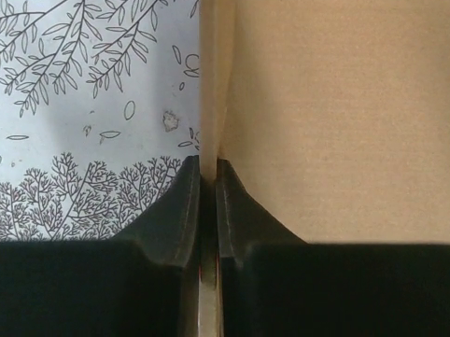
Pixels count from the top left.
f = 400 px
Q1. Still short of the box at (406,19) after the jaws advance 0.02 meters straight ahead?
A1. yes

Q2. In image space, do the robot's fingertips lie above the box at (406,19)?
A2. no

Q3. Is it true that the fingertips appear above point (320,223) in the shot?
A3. yes

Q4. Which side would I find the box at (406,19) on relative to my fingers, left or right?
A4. right

